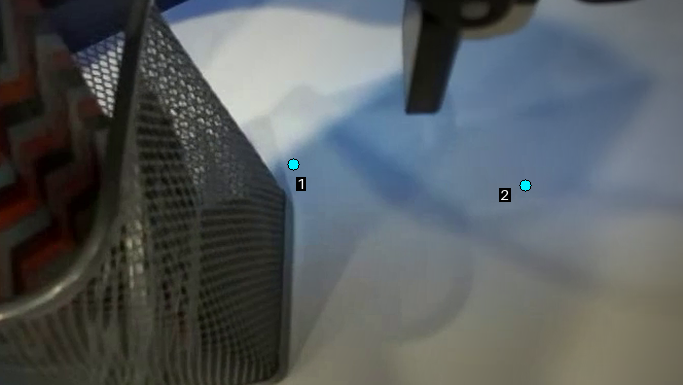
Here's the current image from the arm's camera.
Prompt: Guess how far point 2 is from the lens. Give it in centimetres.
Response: Looks like 22.7 centimetres.

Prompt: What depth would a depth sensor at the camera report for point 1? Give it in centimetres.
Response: Somewhere near 27.3 centimetres.

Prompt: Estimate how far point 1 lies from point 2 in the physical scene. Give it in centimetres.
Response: Approximately 8.6 centimetres.

